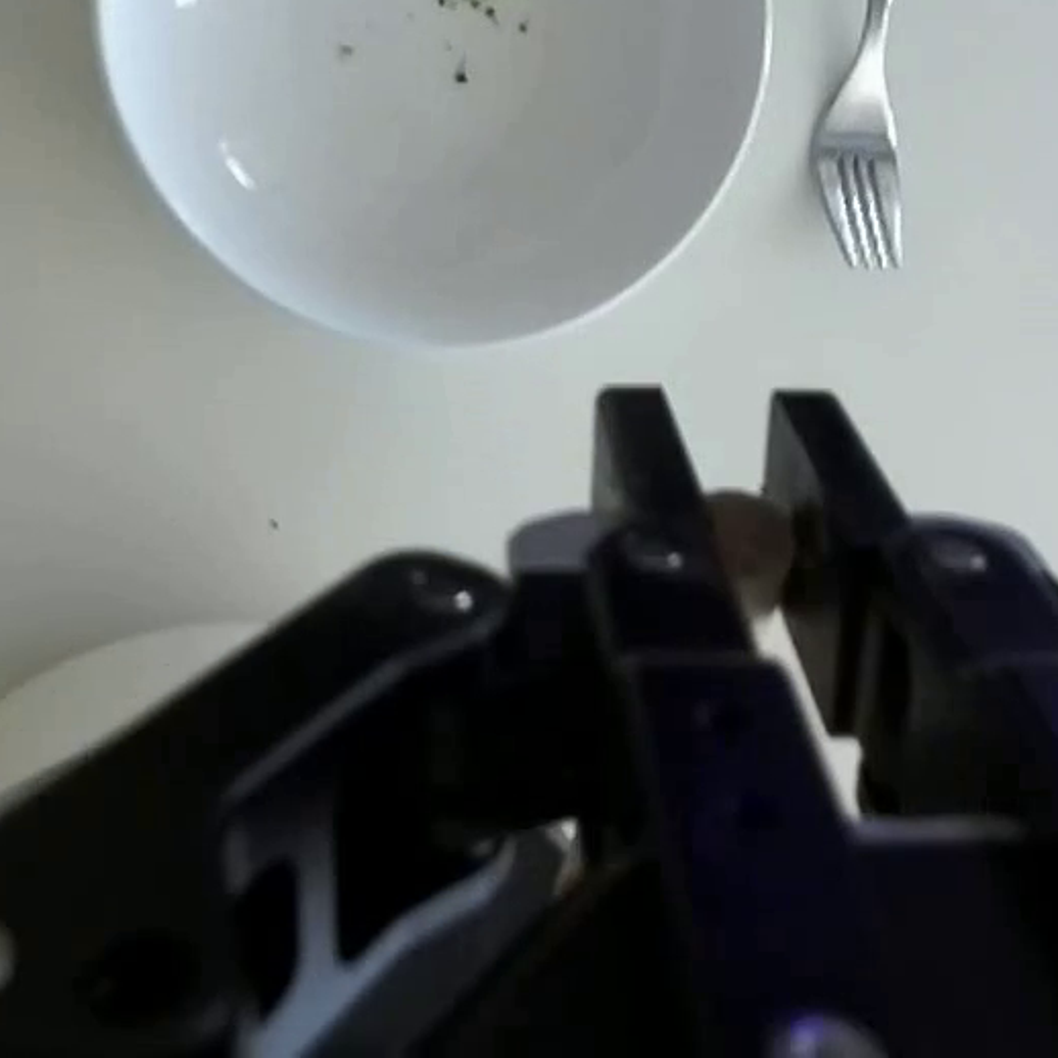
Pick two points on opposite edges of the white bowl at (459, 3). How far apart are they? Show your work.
Real size ~ 17.8 cm
Opposite edges: (99, 3), (766, 3)
Size in the image = 766 - 99 = 667 px
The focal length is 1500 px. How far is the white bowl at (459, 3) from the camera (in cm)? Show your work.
Depth = focal length * real size / size in the image = 1500 * 17.8 / 667 = 40.0 cm
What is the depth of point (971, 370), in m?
0.486
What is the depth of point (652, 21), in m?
0.431
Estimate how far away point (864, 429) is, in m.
0.480
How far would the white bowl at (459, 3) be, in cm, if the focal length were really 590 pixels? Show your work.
Depth = focal length * real size / size in the image = 590 * 17.8 / 667 = 15.7 cm
